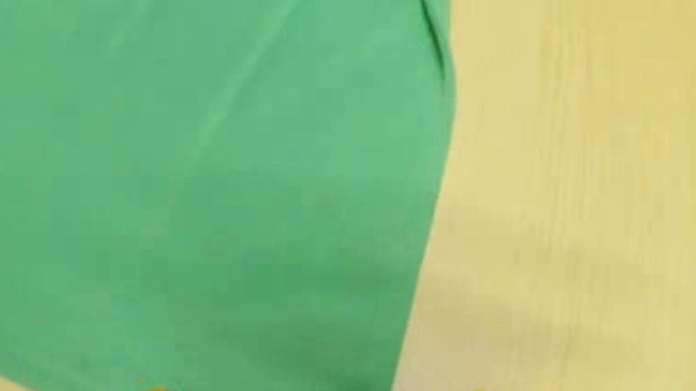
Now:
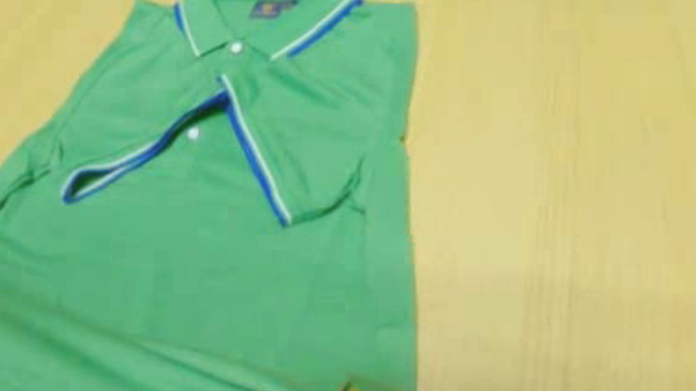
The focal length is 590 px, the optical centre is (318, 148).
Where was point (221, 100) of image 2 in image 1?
out of view
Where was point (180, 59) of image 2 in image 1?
out of view
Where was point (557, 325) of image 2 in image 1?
out of view
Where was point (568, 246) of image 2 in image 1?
out of view
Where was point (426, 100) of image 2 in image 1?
out of view
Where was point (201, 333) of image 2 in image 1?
out of view
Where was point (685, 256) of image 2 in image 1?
out of view
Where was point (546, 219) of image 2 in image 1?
out of view
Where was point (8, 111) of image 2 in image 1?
out of view
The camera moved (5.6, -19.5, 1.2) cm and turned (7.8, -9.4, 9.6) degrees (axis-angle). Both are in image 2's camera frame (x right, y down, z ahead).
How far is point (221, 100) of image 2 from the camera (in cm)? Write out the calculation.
Same point in image 1: out of view, so can't triangulate
Depth by eye ≈ 43.8 cm
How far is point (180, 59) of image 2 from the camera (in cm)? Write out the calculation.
Same point in image 1: out of view, so can't triangulate
Depth by eye ≈ 49.5 cm
